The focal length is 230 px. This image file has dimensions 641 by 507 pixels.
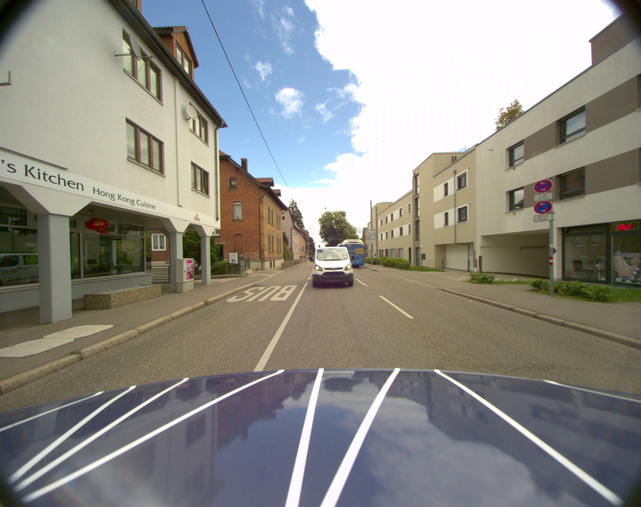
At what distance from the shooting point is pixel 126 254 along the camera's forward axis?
81.2 ft

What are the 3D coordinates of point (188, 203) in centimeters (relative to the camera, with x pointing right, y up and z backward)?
(-606, 236, -1023)

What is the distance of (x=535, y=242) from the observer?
54.5ft

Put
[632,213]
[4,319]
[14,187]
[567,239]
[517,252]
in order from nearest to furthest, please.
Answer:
[14,187]
[4,319]
[632,213]
[567,239]
[517,252]

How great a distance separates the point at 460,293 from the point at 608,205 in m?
7.39

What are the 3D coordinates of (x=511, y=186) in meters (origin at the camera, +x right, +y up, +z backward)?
(11.92, 4.37, -14.15)

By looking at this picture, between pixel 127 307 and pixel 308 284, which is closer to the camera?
pixel 127 307

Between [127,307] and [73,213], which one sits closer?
[73,213]

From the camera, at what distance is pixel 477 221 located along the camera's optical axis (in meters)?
17.5

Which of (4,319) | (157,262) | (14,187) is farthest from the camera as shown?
(157,262)

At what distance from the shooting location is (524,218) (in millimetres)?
13280

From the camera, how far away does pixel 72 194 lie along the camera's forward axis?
5.56 m

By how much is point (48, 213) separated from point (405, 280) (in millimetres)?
15008

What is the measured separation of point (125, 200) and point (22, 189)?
242 cm

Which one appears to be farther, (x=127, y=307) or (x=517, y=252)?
(x=517, y=252)

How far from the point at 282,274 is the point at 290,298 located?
11133 millimetres

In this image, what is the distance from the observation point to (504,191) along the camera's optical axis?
14.7m

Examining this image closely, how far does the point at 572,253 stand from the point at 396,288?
9310 mm

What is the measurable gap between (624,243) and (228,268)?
23.3 m

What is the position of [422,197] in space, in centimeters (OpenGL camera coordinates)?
(1206, 694, -2691)

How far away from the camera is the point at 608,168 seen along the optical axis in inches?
370

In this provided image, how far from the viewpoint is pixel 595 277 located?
449 inches

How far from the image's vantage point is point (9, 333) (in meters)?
5.05
